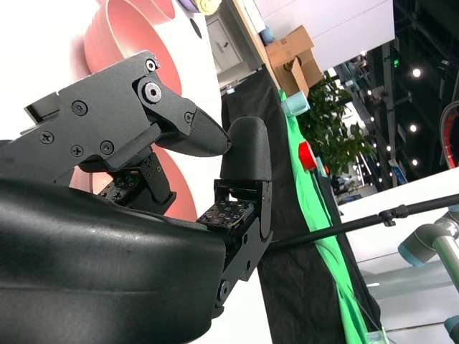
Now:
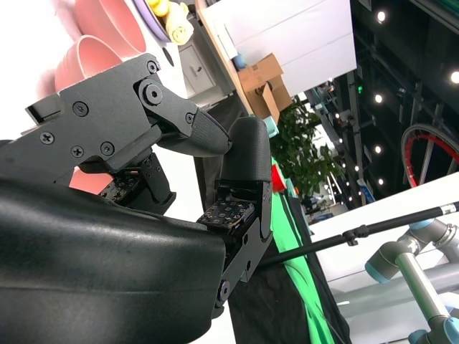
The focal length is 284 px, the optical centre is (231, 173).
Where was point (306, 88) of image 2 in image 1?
[336, 63]
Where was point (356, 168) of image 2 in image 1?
[388, 148]
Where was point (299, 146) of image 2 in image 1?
[328, 125]
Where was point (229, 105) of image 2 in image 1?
[257, 80]
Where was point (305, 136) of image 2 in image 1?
[334, 114]
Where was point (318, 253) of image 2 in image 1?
[348, 234]
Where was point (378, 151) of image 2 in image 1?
[413, 130]
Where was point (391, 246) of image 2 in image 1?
[428, 228]
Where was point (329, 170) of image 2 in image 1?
[359, 149]
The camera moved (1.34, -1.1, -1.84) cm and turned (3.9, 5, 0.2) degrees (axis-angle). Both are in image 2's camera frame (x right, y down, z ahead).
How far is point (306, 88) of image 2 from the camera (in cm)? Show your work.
Same point in image 1: (336, 63)
Lens distortion: small
Without the rotation = (336, 63) rotated by (-3.9, -5, -0.2) degrees = (306, 87)
Disparity in y = 87 - 88 = -1 px, too small to triangulate
Estimated depth ≈ 268.0 cm
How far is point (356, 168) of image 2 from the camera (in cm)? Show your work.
Same point in image 1: (388, 148)
Lens distortion: small
Without the rotation = (388, 148) rotated by (-3.9, -5, -0.2) degrees = (357, 168)
Disparity in x = 357 - 356 = 1 px, too small to triangulate
Estimated depth ≈ 507.5 cm
